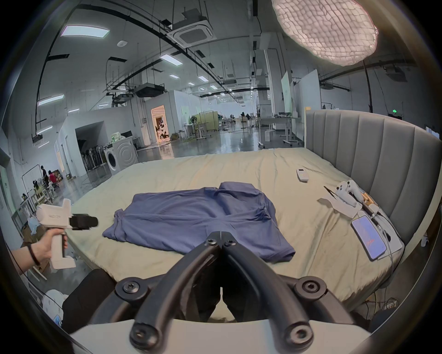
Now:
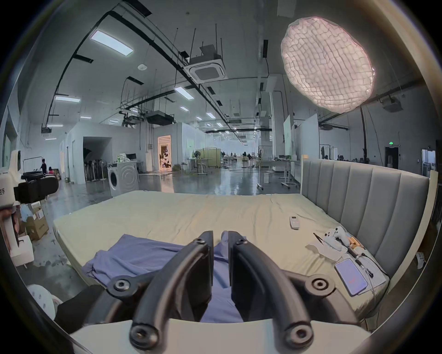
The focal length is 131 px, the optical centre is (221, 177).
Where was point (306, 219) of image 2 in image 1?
[314, 172]
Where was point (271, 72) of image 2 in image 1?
[264, 30]
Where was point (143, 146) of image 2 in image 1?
[137, 121]
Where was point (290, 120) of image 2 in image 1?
[288, 77]
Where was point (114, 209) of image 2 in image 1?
[113, 186]
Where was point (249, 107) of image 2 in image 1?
[243, 67]
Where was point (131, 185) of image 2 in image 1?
[130, 161]
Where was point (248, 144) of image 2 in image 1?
[246, 105]
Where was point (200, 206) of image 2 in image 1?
[199, 166]
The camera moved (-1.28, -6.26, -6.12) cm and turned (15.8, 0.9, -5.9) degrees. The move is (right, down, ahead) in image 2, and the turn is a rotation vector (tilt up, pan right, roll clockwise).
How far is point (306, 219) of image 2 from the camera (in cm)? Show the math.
Match in image 1: (314, 172)
Lens distortion: too large to triangulate
Depth by eye ~ 65.6 cm
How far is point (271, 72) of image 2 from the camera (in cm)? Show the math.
Match in image 1: (264, 30)
Lens distortion: too large to triangulate
Depth by eye ~ 490.1 cm
